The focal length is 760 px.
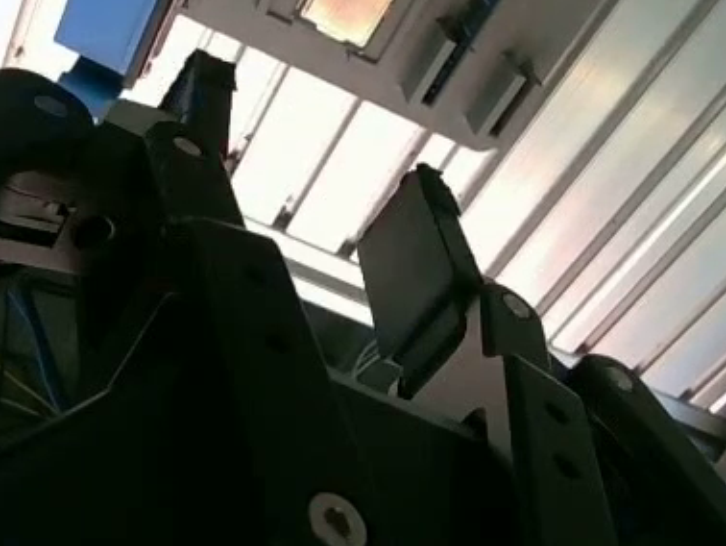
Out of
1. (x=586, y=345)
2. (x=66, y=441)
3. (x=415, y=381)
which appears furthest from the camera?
(x=586, y=345)

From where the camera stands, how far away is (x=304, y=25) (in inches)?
13.14

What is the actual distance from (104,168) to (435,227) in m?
0.06

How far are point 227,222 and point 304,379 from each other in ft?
0.10

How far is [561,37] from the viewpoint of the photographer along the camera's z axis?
354 mm

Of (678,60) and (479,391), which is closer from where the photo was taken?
(479,391)

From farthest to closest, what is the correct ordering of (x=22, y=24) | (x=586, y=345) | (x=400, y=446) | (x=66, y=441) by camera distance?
(x=586, y=345)
(x=22, y=24)
(x=400, y=446)
(x=66, y=441)

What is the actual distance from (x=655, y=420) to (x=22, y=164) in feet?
0.33

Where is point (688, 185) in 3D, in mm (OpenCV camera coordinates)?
(168, -47, 416)

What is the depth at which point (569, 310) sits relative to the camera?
1.517ft

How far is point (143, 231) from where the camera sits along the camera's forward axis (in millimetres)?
104

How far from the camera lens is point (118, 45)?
0.19 m

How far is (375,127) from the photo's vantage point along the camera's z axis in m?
0.38

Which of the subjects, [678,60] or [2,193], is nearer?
[2,193]

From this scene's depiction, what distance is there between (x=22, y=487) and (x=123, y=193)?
0.05 meters

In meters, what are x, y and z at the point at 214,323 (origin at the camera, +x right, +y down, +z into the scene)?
(-0.016, 0.005, 0.081)

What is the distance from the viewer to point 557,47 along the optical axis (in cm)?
35.6

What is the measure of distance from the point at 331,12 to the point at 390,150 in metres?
0.09

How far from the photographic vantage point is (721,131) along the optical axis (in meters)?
0.40

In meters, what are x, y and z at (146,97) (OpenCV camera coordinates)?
(-0.107, -0.087, 0.361)

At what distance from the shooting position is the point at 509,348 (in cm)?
11.9

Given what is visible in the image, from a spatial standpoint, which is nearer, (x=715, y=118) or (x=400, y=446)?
(x=400, y=446)

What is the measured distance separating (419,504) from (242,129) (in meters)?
0.32
